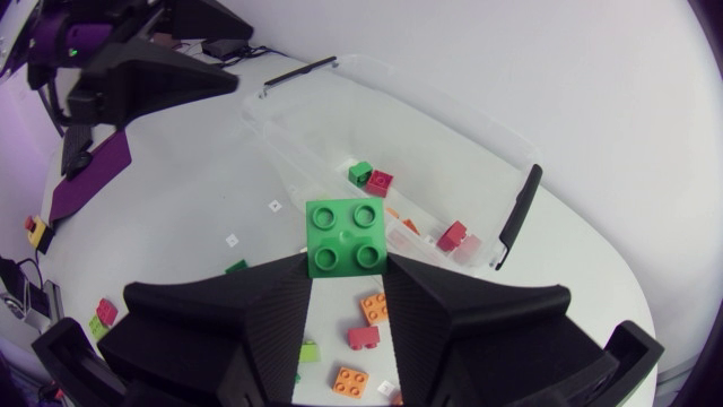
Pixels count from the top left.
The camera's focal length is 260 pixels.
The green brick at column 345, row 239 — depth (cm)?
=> roughly 9.7 cm
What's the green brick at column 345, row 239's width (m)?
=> roughly 0.030 m
